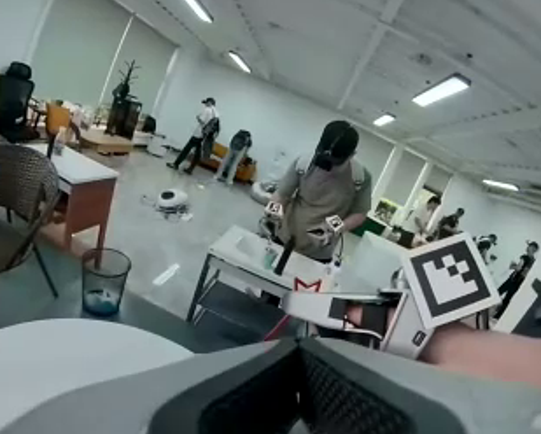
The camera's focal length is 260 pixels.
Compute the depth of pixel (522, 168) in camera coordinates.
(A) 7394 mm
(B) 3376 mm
B

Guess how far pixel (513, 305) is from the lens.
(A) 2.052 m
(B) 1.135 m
B

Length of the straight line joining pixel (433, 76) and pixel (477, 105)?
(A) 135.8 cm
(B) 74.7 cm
B

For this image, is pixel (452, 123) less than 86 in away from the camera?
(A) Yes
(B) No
B

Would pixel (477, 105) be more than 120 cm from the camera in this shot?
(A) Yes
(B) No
A

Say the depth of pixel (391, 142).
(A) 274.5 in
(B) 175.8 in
B

